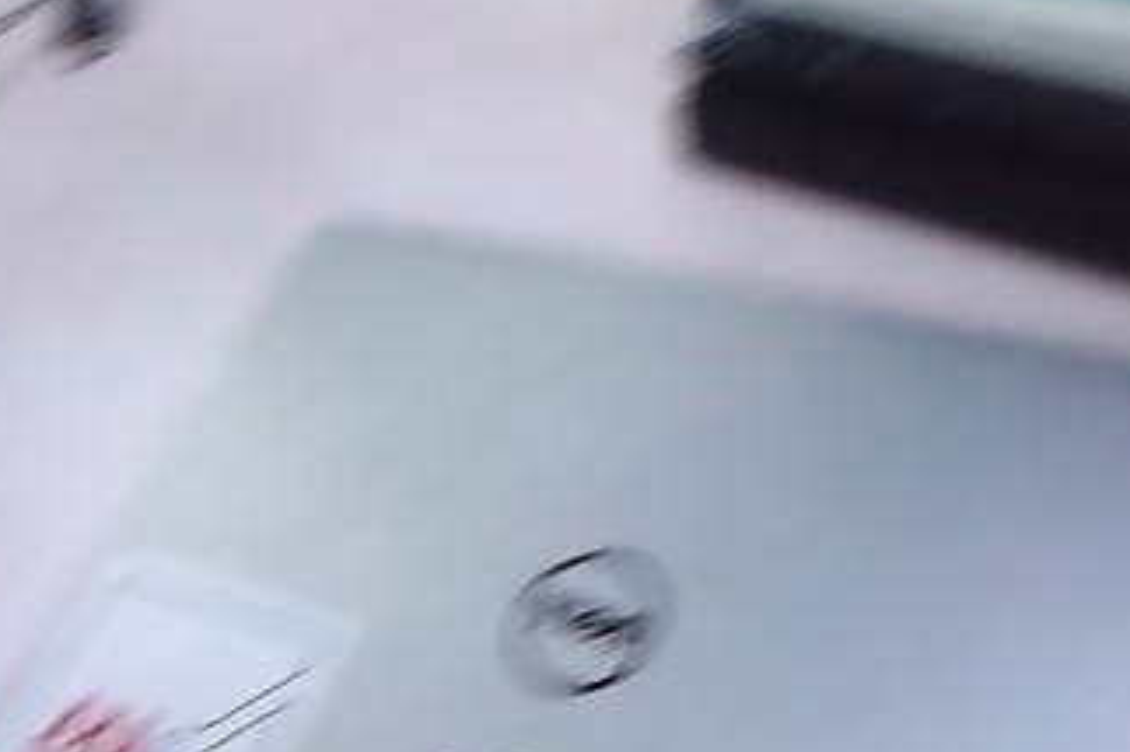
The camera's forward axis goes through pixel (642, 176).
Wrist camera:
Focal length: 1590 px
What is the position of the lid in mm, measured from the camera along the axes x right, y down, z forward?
(51, 104, 424)
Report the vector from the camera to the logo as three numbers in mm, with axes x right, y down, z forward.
(-16, 120, 431)
